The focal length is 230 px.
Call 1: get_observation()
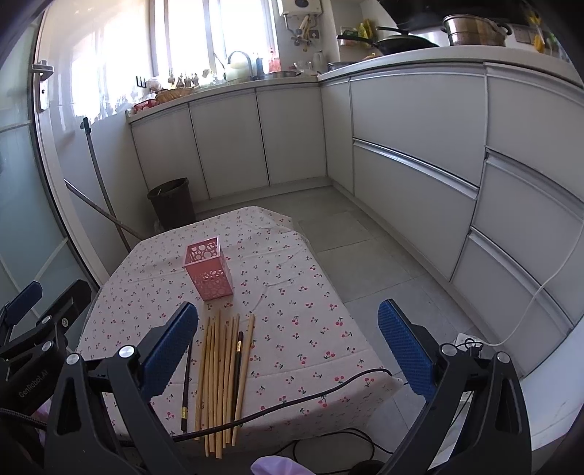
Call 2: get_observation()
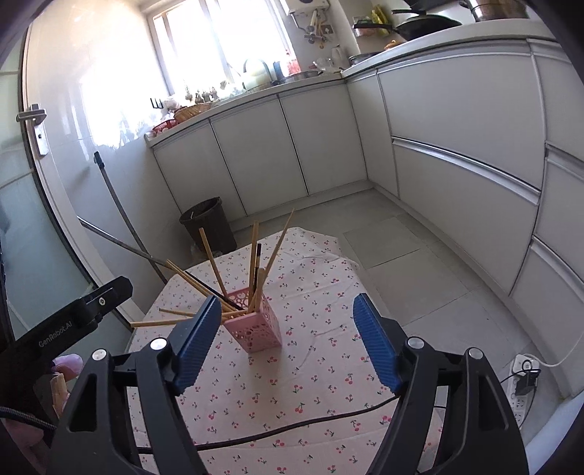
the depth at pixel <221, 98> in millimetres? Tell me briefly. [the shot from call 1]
Its depth is about 1081 mm.

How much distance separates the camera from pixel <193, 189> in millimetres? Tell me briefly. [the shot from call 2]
Maybe 1265 mm.

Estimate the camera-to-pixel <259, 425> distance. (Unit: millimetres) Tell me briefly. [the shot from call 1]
Looks like 229 mm.

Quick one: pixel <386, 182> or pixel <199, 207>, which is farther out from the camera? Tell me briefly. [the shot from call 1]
Farther: pixel <199, 207>

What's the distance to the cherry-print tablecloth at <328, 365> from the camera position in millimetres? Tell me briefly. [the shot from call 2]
Roughly 318 mm from the viewpoint.

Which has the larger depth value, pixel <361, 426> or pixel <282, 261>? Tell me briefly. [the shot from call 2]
Pixel <282, 261> is the farther one.

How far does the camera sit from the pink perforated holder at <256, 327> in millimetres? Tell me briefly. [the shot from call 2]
About 349 mm from the camera.

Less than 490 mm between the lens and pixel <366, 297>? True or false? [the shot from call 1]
False

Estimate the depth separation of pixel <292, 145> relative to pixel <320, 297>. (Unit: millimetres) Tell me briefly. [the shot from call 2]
Pixel <292, 145> is 757 mm farther back.

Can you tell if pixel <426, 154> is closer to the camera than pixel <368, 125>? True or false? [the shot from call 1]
True

